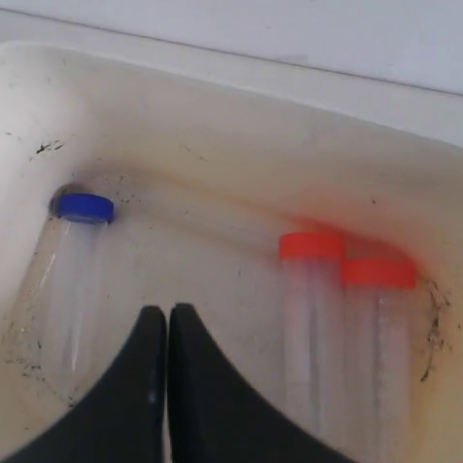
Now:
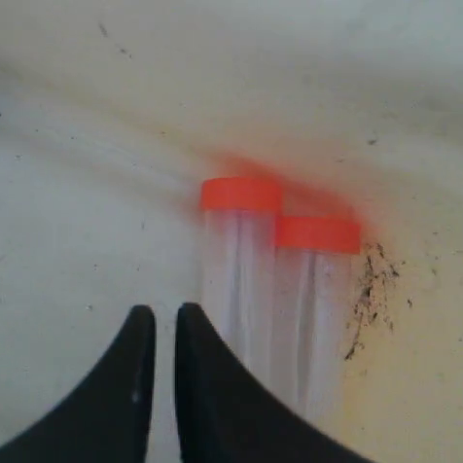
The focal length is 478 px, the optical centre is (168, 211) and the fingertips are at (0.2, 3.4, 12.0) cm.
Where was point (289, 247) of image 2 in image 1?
[353, 284]
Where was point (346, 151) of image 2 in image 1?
[366, 207]
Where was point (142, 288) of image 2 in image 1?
[240, 320]
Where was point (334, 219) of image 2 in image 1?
[387, 260]
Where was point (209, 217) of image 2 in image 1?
[286, 263]
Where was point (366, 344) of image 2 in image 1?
[436, 367]
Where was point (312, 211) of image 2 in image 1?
[371, 254]
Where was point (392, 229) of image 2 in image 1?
[437, 267]
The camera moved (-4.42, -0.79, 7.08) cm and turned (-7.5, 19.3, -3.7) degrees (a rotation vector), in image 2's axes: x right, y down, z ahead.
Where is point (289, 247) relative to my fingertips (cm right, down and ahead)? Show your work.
Match in image 1: (353, 284)
Lens distortion: small
Without the rotation = (353, 284) rotated by (7.5, -19.3, 3.7) degrees = (180, 224)
Disparity in x = 180 - 289 = -109 px
Pixels from centre = 180 - 168 = 12 px
Depth = (focal length * move right - pixels from centre * move ahead) / disparity = (478 * (-4.42) - 12 * 7.08) / (-109) = (-2112.76 - 84.96) / (-109) = -2197.72 / (-109) = 20.2 cm
Right of the camera = (x - centre x) * depth / focal length = (289 - 168) * 20.2 / 478 = 5.1 cm
Down from the camera = (y - centre y) * depth / focal length = (247 - 211) * 20.2 / 478 = 1.5 cm
From the fingertips = (right, down, depth) - fingertips = (5.1, 1.5, 20.2) - (0.2, 3.4, 12.0) = (4.9, -1.9, 8.2) cm
Would closing now pinch that exact spot? no
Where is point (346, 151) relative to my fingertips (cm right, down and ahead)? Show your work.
Match in image 1: (366, 207)
Lens distortion: small
Without the rotation = (366, 207) rotated by (7.5, -19.3, 3.7) degrees = (197, 153)
Disparity in x = 197 - 346 = -149 px
Pixels from centre = 197 - 168 = 29 px
Depth = (focal length * move right - pixels from centre * move ahead) / disparity = (478 * (-4.42) - 29 * 7.08) / (-149) = (-2112.76 - 205.32) / (-149) = -2318.08 / (-149) = 15.6 cm
Right of the camera = (x - centre x) * depth / focal length = (346 - 168) * 15.6 / 478 = 5.8 cm
Down from the camera = (y - centre y) * depth / focal length = (151 - 211) * 15.6 / 478 = -2.0 cm
From the fingertips = (right, down, depth) - fingertips = (5.8, -2.0, 15.6) - (0.2, 3.4, 12.0) = (5.6, -5.4, 3.6) cm
Would closing now pinch that exact spot? no
